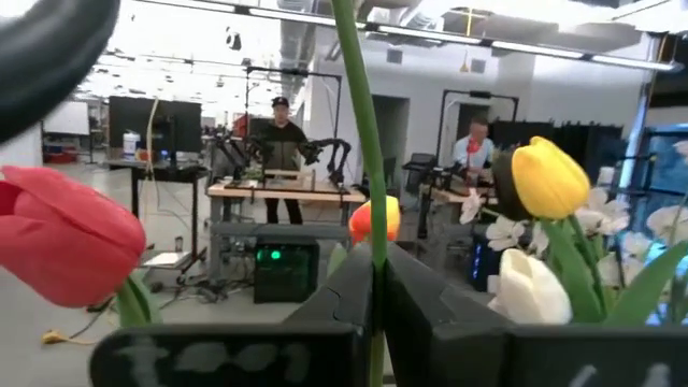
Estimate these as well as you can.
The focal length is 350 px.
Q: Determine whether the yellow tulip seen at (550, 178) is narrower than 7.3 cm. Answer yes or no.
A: yes
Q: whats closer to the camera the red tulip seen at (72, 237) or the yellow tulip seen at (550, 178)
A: the red tulip
